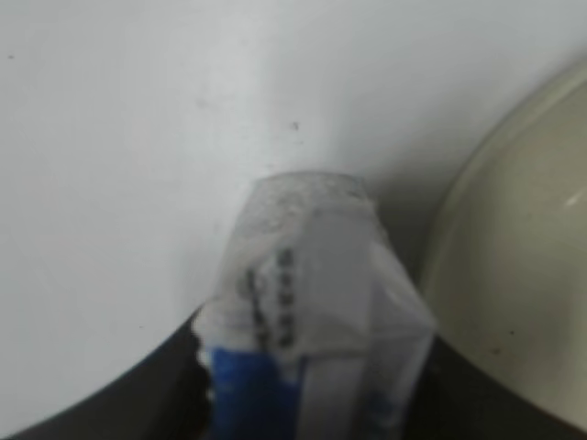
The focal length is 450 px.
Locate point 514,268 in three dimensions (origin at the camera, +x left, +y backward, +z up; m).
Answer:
(-0.071, -0.148, -0.020)

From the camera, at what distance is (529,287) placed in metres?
0.15

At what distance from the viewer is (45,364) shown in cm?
18.6

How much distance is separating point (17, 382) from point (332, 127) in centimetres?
16.6

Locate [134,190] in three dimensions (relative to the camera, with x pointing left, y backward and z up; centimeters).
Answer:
(6.0, -16.6, 0.6)

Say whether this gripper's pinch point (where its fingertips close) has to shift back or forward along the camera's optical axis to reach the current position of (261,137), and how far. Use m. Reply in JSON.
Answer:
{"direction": "forward", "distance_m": 0.038}

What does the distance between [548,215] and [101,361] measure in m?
0.17

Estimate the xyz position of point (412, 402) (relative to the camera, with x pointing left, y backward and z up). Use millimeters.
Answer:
(-22, -86, -37)

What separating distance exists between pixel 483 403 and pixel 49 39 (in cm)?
16.3

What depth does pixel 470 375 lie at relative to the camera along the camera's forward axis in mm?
79

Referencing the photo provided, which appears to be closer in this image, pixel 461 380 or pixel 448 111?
pixel 461 380

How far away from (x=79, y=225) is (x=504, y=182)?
5.92 inches

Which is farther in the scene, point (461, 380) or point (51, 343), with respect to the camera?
point (51, 343)

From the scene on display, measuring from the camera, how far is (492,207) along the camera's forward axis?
0.470 feet

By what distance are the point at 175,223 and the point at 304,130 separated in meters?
0.06

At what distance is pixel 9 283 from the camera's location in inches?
7.00

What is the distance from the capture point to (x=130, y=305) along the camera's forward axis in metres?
0.18

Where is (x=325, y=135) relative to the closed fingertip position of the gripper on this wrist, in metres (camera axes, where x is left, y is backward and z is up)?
(-0.008, -0.036, 0.058)

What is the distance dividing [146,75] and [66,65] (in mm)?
28

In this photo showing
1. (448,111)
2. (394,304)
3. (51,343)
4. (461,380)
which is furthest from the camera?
(51,343)

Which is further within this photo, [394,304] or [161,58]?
[161,58]

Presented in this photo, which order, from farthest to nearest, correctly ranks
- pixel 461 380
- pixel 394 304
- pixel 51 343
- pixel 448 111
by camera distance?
pixel 51 343, pixel 448 111, pixel 394 304, pixel 461 380

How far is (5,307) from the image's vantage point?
180mm

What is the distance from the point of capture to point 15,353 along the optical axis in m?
0.18

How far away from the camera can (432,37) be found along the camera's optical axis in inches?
5.77

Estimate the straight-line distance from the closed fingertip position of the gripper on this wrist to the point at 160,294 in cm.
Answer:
7.8

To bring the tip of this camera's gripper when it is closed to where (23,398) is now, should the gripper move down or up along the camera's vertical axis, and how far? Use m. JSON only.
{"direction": "down", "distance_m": 0.048}
